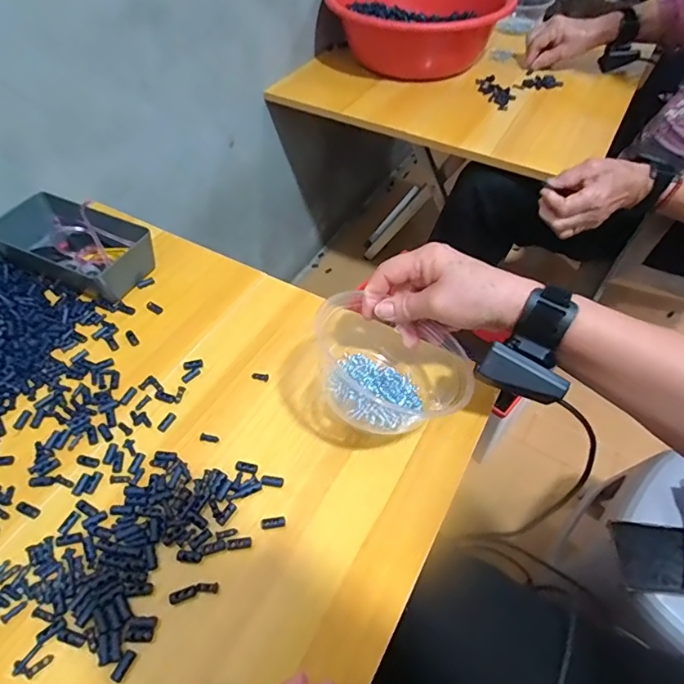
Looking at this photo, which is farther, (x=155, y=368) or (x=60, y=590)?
(x=155, y=368)

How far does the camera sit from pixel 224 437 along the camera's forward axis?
0.438 m

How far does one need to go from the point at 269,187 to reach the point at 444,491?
0.766 metres

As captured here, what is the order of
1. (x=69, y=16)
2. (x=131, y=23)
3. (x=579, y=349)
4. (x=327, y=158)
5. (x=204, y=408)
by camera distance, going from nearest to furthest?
(x=579, y=349) → (x=204, y=408) → (x=69, y=16) → (x=131, y=23) → (x=327, y=158)

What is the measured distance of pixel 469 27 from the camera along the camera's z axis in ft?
2.536

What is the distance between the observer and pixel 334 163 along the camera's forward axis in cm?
135.5

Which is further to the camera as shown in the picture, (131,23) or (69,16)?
(131,23)

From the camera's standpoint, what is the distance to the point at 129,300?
0.546 metres

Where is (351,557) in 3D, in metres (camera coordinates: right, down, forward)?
(0.008, 0.171, 0.379)

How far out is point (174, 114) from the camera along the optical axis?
27.46 inches

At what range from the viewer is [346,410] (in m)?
0.381

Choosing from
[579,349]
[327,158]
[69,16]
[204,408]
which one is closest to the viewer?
[579,349]

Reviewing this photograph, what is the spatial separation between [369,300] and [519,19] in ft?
3.191

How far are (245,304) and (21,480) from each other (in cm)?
26.1

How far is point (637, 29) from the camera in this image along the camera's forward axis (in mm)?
826

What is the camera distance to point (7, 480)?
419 mm

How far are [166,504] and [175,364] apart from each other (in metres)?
0.146

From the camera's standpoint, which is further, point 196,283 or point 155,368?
point 196,283

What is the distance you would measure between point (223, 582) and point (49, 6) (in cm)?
62.2

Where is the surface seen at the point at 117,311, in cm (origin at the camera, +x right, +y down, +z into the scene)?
(-25.0, -3.4, 53.4)

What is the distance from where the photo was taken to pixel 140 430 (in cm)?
44.7

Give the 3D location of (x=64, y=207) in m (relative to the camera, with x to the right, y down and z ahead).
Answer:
(-0.346, -0.168, 0.598)

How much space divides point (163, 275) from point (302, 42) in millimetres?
617
